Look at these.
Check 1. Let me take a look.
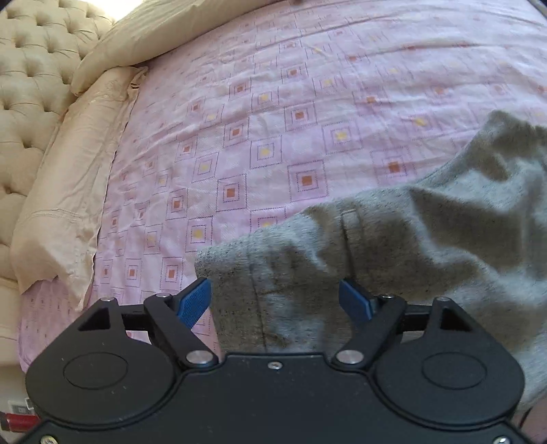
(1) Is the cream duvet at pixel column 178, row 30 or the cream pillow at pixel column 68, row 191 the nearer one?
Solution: cream pillow
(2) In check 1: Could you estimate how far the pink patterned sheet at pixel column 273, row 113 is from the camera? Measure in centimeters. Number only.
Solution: 29.1
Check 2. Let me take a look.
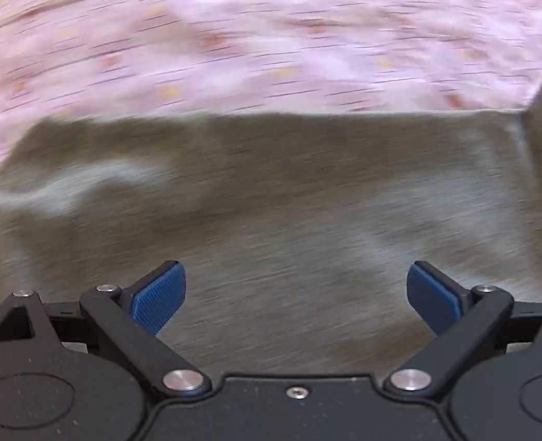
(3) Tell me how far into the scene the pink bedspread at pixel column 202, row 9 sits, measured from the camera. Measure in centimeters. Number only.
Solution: 28.5
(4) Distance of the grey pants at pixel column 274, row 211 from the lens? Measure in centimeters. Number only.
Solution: 23.2
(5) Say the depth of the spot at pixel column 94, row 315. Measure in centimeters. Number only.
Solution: 8.6
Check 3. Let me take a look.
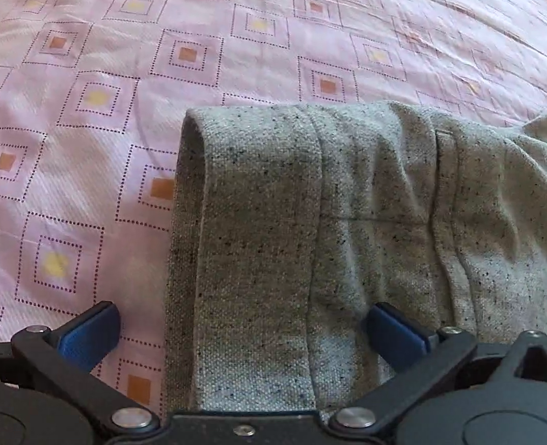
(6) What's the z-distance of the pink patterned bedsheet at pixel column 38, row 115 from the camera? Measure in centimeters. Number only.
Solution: 16.5
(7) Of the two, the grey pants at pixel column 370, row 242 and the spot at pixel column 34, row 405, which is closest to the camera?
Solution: spot at pixel column 34, row 405
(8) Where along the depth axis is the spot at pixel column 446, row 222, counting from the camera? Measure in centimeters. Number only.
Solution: 16.3
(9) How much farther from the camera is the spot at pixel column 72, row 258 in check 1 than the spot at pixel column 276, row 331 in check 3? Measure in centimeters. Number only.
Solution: 24.0
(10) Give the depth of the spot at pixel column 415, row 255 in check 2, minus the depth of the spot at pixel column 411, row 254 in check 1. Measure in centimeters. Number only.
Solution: 7.8
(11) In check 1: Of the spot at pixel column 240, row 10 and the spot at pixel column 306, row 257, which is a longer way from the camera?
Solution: spot at pixel column 240, row 10
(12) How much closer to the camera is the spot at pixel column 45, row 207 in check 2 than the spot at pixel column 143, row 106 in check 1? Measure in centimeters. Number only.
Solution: 29.5
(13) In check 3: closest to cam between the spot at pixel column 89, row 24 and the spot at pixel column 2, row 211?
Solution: spot at pixel column 2, row 211
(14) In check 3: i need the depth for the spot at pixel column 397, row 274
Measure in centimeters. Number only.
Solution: 15.0
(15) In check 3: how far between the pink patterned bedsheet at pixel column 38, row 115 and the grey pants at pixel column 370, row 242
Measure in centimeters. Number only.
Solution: 17.1
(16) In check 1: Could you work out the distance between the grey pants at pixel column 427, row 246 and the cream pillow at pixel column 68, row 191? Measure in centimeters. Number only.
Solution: 58.1
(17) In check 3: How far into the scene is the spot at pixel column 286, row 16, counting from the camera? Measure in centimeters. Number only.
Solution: 23.8
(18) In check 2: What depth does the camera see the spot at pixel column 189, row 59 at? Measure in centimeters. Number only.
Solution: 27.0
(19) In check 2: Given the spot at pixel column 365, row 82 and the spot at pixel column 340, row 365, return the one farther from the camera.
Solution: spot at pixel column 365, row 82
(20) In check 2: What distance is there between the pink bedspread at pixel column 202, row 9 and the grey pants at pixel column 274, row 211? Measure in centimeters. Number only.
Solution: 18.7
